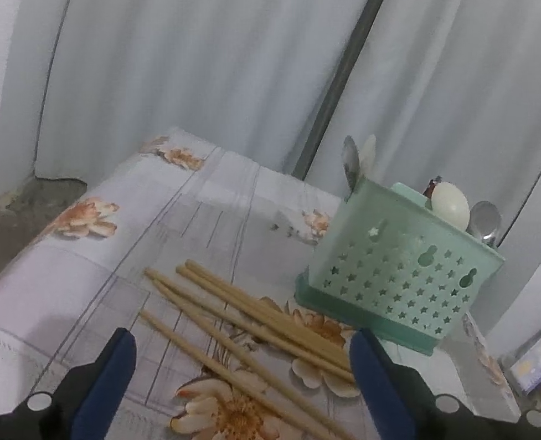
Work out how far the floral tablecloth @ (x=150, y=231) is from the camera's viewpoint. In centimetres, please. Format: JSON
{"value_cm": 31.7}
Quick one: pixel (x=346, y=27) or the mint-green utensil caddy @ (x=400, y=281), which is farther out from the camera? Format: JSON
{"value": "pixel (x=346, y=27)"}
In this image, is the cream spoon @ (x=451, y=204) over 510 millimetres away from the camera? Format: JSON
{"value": false}
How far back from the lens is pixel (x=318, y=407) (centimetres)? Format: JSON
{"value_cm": 21.8}
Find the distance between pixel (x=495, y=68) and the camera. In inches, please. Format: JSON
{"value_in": 39.0}
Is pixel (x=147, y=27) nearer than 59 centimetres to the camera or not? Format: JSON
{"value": false}
